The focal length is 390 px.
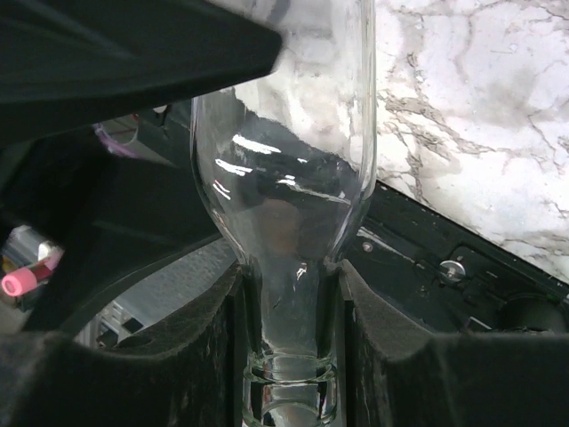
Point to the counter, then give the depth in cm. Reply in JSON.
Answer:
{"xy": [509, 116], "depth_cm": 32.9}

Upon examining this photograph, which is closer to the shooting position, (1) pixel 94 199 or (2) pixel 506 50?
(1) pixel 94 199

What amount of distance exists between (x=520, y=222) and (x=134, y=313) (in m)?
0.697

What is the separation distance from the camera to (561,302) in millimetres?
353

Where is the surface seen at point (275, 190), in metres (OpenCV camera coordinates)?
(-0.003, -0.007, 0.117)

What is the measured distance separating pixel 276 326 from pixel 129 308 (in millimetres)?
741

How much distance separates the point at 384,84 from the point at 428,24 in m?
0.065

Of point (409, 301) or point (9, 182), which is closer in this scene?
point (9, 182)

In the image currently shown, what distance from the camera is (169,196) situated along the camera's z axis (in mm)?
176

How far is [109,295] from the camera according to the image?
0.543 ft

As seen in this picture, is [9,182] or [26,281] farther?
[26,281]

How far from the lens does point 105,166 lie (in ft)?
0.597

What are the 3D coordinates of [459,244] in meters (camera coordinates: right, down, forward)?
(0.184, 0.032, 0.394)

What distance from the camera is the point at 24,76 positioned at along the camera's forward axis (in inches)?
3.10

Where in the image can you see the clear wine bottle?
[285, 160]

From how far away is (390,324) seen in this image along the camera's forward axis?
3.17 inches

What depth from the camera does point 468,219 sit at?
381 millimetres

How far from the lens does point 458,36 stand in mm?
329
